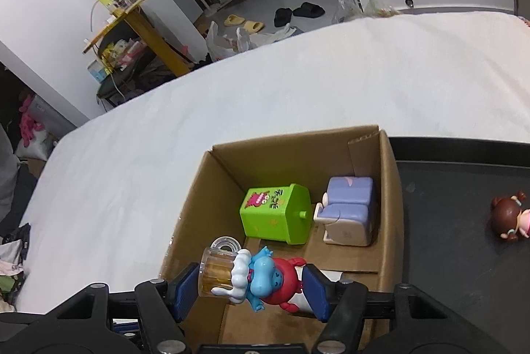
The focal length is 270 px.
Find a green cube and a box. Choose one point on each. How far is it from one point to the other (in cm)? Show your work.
Green cube: pixel (277, 213), depth ≈ 22.1 cm
Box: pixel (308, 159), depth ≈ 21.4 cm
Offset in the image plane ≈ 5.0 cm
Depth offset = 22.1 - 21.4 = 0.7 cm
Distance = sqrt(offset in the image plane^2 + depth offset^2) = sqrt(5.0^2 + 0.7^2) = 5.0 cm
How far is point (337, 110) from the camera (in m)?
0.332
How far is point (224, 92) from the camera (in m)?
0.492
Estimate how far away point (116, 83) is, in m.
1.290
